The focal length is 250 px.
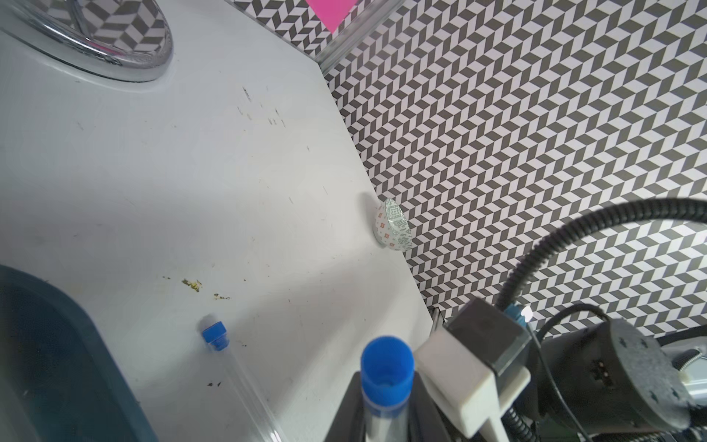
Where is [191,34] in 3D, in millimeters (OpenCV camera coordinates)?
(-229, -238, 311)

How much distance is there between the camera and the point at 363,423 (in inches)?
2.66

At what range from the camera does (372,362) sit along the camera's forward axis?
6.8 cm

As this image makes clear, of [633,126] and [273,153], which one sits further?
[633,126]

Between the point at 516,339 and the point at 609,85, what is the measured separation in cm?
63.9

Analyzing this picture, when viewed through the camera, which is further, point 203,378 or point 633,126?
point 633,126

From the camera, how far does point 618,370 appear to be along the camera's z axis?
0.14 meters

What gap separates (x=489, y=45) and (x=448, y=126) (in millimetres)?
169

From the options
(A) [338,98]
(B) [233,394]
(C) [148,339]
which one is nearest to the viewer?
(C) [148,339]

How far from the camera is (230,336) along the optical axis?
22.4 cm

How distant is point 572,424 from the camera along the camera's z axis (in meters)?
0.15

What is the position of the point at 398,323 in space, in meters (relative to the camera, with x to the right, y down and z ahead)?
(0.052, 0.168, 0.505)

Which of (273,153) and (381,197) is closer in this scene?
(273,153)

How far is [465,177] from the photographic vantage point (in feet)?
2.05

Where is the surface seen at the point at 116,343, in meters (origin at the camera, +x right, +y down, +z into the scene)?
(-0.170, 0.066, 0.163)

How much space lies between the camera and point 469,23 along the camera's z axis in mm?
545

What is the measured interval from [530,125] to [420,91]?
26.1 centimetres

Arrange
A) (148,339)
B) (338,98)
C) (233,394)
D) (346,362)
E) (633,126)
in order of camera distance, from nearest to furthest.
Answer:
(148,339)
(233,394)
(346,362)
(633,126)
(338,98)

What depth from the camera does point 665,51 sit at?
0.45m

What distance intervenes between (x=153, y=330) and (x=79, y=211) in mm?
91

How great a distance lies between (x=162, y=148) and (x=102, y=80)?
6.1cm

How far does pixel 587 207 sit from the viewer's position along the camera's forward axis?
0.55 m

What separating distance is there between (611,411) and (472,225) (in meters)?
0.54
